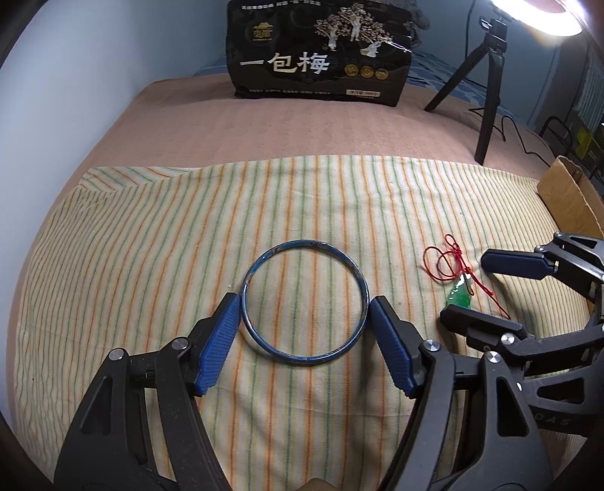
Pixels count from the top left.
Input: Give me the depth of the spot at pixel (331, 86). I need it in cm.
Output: around 25.1 centimeters
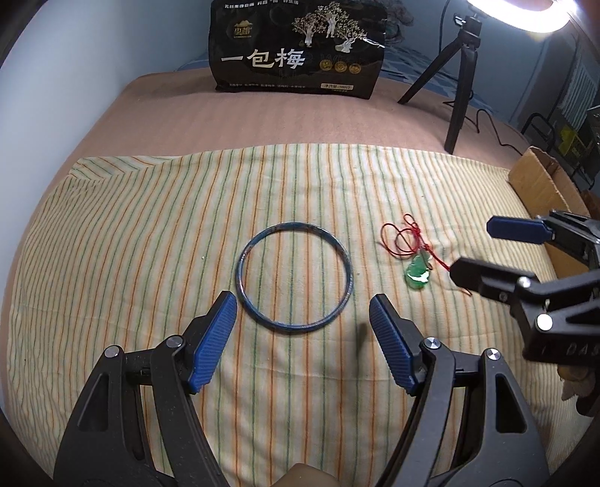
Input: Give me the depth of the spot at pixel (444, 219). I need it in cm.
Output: around 16.6 centimeters
